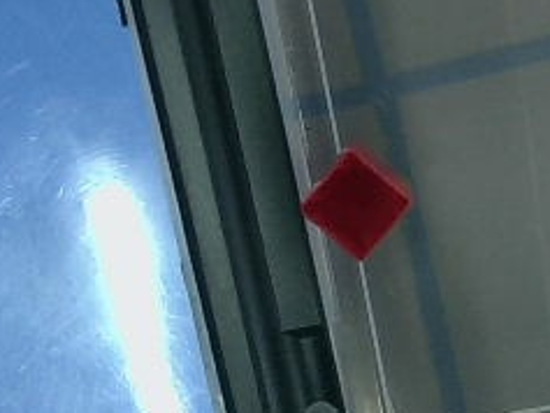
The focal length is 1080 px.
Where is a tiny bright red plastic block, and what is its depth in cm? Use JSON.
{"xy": [360, 198], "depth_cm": 40.3}
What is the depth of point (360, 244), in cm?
40.5
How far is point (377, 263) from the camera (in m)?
0.46
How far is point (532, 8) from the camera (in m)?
0.45
